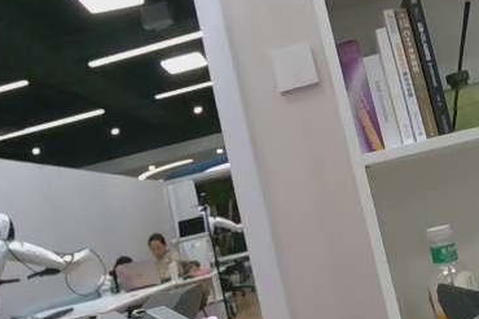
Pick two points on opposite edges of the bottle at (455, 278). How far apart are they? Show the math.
Physical size ≈ 6.6 cm
Edge pixels: (430, 280), (473, 278)
Size in pixels = √((473 - 430)² + (280 - 278)²) = 43 px
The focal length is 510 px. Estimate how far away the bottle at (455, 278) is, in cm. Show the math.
Distance = focal length · physical size / size in pixels = 510 · 6.6 / 43 = 78.3 cm
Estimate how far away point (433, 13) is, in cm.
105.6
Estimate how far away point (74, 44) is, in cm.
619.2
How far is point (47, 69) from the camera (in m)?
6.049
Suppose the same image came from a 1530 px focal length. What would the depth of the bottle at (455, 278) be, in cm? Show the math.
Distance = focal length · physical size / size in pixels = 1530 · 6.6 / 43 = 234.8 cm
